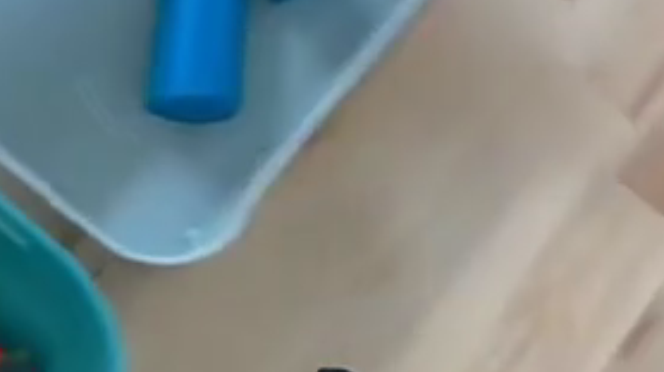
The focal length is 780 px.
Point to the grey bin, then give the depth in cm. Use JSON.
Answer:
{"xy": [120, 196], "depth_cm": 26.4}

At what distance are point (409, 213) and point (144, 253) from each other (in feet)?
0.415

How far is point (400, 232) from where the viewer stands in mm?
291

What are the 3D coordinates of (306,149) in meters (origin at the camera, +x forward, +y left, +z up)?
(0.288, 0.010, 0.013)

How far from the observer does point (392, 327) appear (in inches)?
11.18

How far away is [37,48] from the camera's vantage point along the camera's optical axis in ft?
0.871

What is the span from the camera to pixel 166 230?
0.266 meters

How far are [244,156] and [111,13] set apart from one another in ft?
0.230

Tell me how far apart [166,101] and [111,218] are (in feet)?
0.147

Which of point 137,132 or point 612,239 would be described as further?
point 612,239

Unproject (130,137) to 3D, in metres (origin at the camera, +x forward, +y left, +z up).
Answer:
(0.269, 0.071, 0.018)

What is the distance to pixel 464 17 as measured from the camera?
314 millimetres

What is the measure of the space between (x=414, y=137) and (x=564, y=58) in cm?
6.7

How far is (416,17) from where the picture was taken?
30.9cm

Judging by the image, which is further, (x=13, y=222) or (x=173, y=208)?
(x=173, y=208)

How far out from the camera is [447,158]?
30.2cm

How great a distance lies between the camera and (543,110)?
0.315 m

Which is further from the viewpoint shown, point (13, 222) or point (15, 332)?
point (15, 332)
